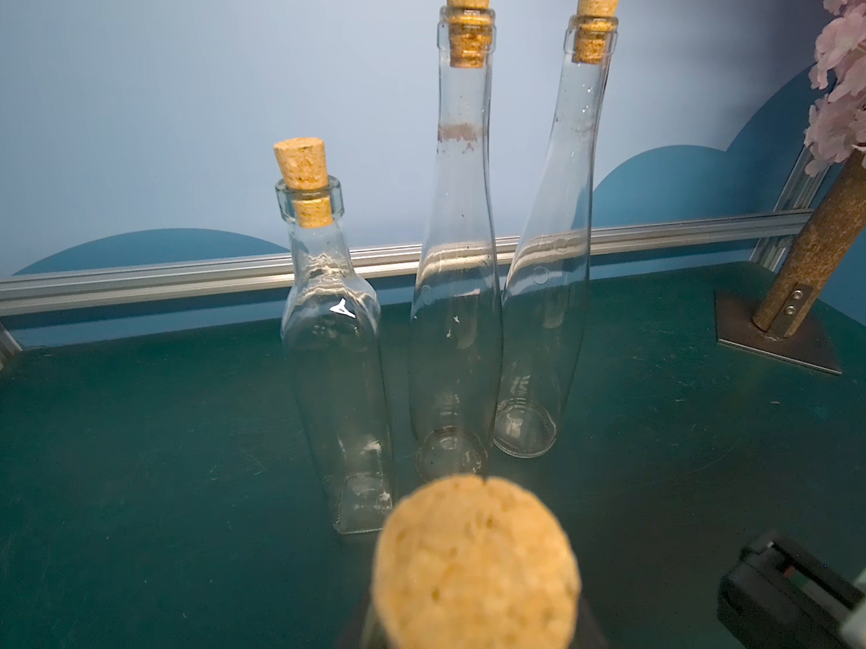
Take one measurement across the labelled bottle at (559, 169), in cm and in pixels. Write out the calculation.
Physical size: about 31.7 cm
Edge pixels: (528, 457), (576, 14)
Size in pixels = sqrt((576 - 528)^2 + (457 - 14)^2) = 446 px
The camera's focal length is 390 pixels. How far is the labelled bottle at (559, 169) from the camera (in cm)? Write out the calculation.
Depth = focal length * physical size / size in pixels = 390 * 31.7 / 446 = 27.7 cm
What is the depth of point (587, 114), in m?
0.234
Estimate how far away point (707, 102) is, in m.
0.570
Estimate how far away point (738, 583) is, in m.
0.131
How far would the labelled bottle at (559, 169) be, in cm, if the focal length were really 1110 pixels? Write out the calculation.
Depth = focal length * physical size / size in pixels = 1110 * 31.7 / 446 = 78.9 cm
